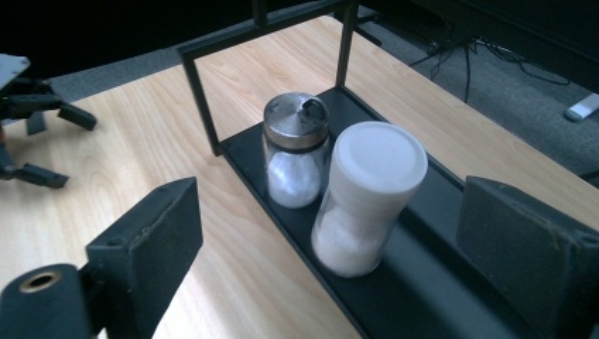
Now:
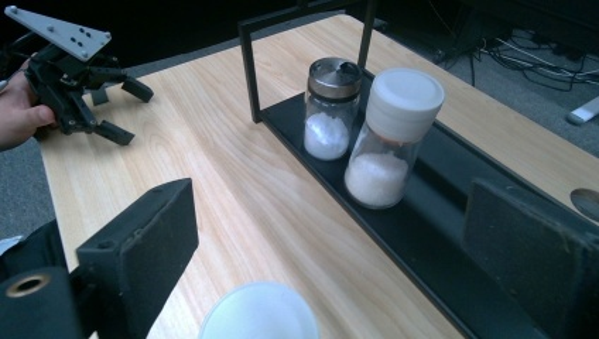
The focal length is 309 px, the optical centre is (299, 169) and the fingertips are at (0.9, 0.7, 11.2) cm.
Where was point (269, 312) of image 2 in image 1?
out of view
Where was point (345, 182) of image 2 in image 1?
[312, 244]
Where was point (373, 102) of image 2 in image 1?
[335, 173]
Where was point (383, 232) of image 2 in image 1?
[357, 306]
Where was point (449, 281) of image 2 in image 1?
out of view
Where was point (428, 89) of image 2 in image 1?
[406, 157]
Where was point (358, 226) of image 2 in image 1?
[327, 295]
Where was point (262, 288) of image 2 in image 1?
out of view
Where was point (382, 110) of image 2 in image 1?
[345, 186]
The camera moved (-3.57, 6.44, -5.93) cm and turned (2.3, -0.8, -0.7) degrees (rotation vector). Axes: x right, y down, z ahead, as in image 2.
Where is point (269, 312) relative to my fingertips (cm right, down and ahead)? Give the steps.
In image 1: out of view, so can't triangulate
Estimated depth ≈ 14.7 cm
Right of the camera = (x - centre x) · depth / focal length = (269 - 299) · 14.7 / 309 = -1.4 cm
Down from the camera = (y - centre y) · depth / focal length = (312 - 169) · 14.7 / 309 = 6.8 cm
Offset = (right, down, depth) - fingertips = (-1.4, 6.8, 14.7) - (0.9, 0.7, 11.2) = (-2.3, 6.1, 3.5) cm
Would the fingertips close on that exact spot? no
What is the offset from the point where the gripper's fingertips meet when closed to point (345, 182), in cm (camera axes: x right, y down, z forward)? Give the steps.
In image 1: (312, 244)
Lens distortion: small
Without the rotation = (312, 244) rotated by (-2.3, 0.8, 0.7) degrees = (315, 258)
Disparity in y = 258 - 182 = 76 px
Pixels from centre = 258 - 169 = 89 px
Depth = (focal length · move down - pixels from centre · move ahead) / disparity = (309 · 6.44 - 89 · (-5.93)) / 76 = (1989.96 - (-527.77)) / 76 = 2517.73 / 76 = 33.1 cm
Right of the camera = (x - centre x) · depth / focal length = (345 - 299) · 33.1 / 309 = 4.9 cm
Down from the camera = (y - centre y) · depth / focal length = (182 - 169) · 33.1 / 309 = 1.4 cm
Offset = (right, down, depth) - fingertips = (4.9, 1.4, 33.1) - (0.9, 0.7, 11.2) = (4.0, 0.7, 21.9) cm
Would the fingertips close on that exact spot? no
